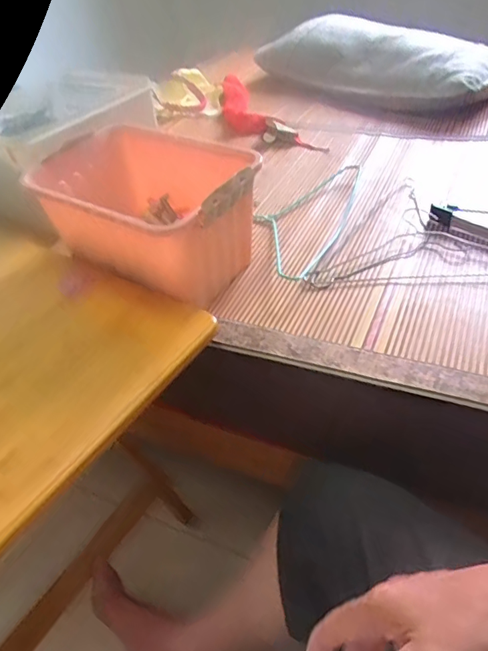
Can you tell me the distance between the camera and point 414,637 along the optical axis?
30.1cm

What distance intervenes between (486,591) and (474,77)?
1184mm

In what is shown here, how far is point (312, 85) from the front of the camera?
4.353ft

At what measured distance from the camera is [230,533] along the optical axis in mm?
938

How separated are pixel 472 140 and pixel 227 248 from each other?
753 mm

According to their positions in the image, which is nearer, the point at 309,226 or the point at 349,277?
the point at 349,277

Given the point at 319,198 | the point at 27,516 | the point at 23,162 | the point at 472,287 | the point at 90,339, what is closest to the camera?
the point at 27,516

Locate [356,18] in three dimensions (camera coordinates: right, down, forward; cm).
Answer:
(30.7, -83.6, 127.5)

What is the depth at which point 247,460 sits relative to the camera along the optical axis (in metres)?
0.850

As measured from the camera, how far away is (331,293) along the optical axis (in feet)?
2.334

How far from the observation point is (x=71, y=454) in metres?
0.482

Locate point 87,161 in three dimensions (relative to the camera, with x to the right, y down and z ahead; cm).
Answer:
(-25.2, -26.4, 75.4)

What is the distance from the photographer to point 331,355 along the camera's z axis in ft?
1.966

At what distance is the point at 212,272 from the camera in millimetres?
675

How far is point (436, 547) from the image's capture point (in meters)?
0.492

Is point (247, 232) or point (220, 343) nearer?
point (220, 343)

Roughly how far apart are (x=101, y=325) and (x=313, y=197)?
20.84 inches

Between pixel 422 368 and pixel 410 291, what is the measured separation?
0.176m

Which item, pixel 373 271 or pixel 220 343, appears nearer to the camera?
pixel 220 343

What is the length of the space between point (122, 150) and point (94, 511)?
76.5 centimetres

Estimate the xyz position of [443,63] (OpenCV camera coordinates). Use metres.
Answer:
(0.481, -0.633, 1.130)

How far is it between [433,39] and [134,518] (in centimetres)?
133.0

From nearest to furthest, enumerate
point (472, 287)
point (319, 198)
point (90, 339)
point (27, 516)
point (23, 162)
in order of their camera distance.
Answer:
1. point (27, 516)
2. point (90, 339)
3. point (472, 287)
4. point (23, 162)
5. point (319, 198)
